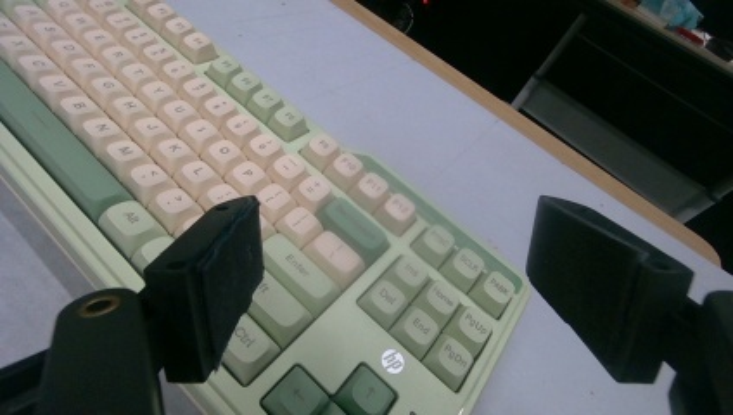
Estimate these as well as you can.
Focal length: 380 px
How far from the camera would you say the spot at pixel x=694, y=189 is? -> Depth: 52.5 inches.
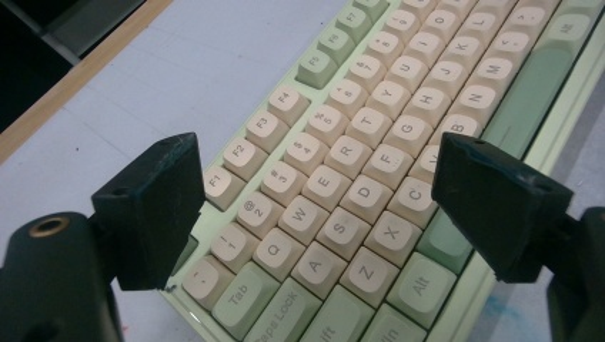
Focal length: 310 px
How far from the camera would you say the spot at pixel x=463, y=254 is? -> Depth: 4.5 inches.
